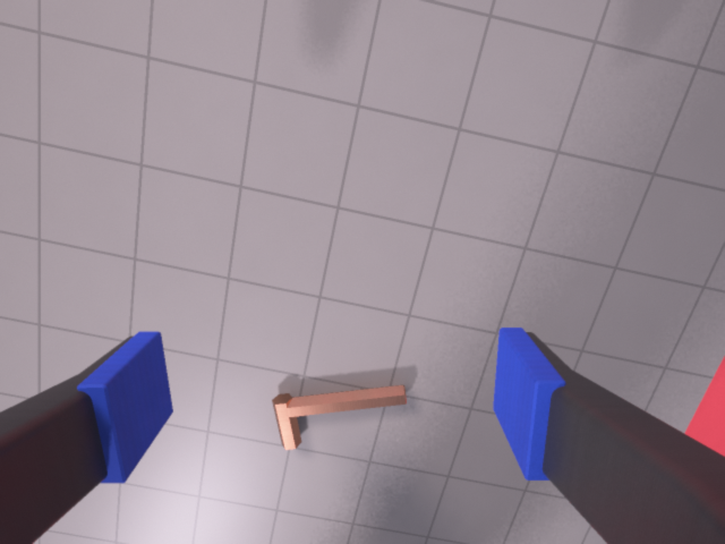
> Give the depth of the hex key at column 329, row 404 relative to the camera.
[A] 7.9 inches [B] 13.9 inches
A
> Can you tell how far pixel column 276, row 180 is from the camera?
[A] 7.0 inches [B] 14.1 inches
A
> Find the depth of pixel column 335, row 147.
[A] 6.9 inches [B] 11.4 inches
A
